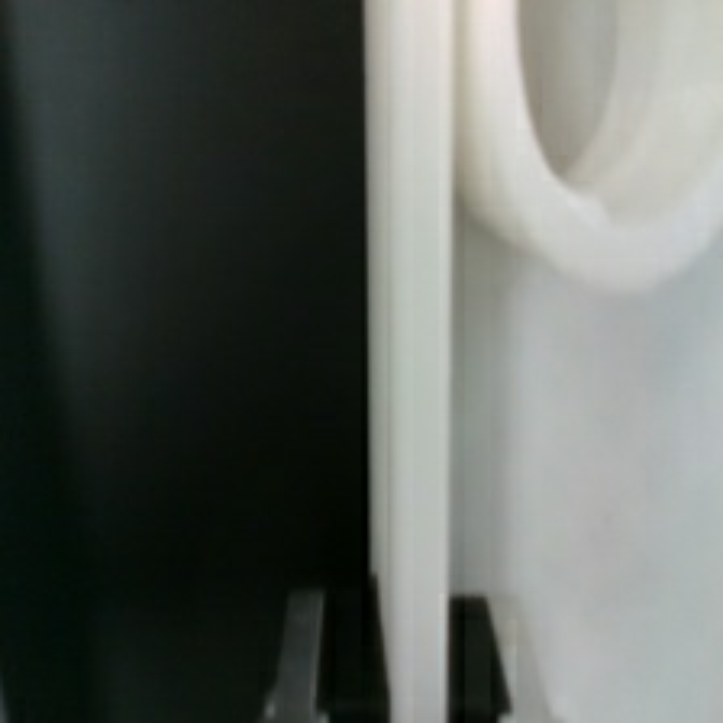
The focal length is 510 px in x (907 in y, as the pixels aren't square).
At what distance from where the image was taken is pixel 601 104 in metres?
0.106
